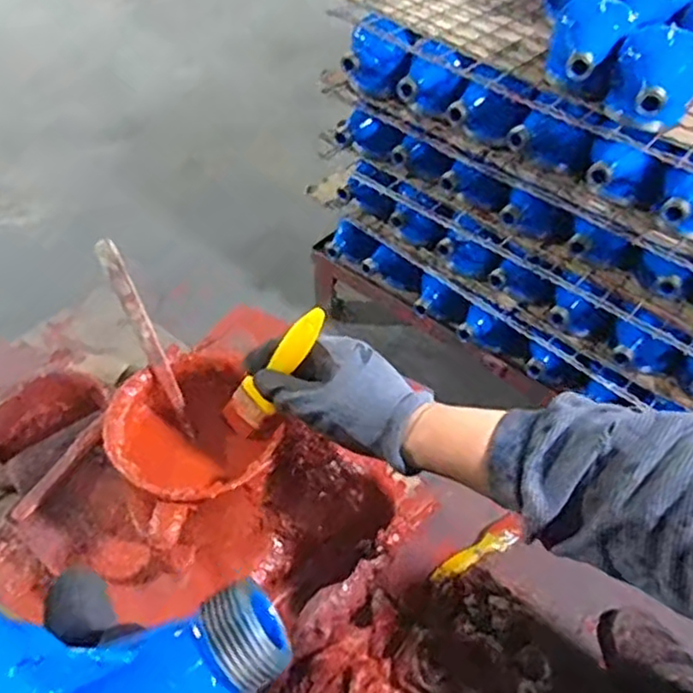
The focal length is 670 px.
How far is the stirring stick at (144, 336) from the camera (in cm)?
56.1
